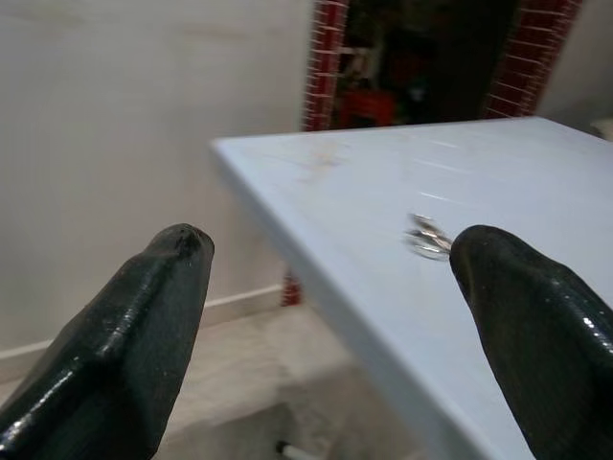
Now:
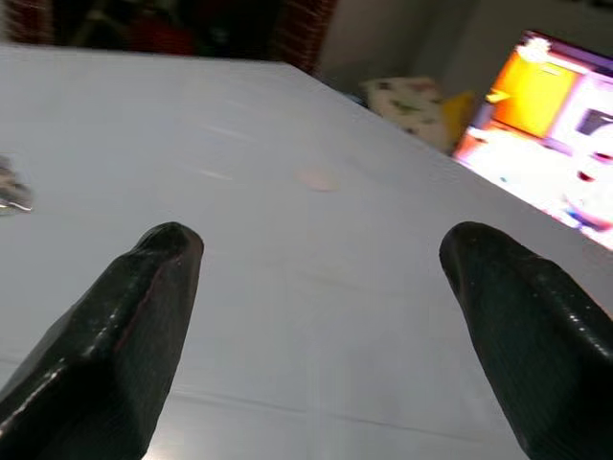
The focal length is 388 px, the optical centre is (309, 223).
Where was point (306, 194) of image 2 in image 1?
out of view
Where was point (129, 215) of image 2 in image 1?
hidden
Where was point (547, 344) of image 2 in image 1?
on the gripper
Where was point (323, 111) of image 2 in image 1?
[586, 161]
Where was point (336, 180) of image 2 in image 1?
out of view
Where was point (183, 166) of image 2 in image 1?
[534, 225]
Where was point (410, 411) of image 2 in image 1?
out of view
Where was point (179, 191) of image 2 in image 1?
[550, 248]
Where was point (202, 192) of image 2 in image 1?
[568, 249]
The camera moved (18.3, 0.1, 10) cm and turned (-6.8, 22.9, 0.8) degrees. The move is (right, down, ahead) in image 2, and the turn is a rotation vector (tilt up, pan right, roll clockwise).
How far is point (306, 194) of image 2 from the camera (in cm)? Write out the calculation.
In image 1: out of view, so can't triangulate
Estimated depth ≈ 41.0 cm
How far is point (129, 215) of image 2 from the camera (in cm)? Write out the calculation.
In image 1: hidden, so can't triangulate
Estimated depth ≈ 29.0 cm
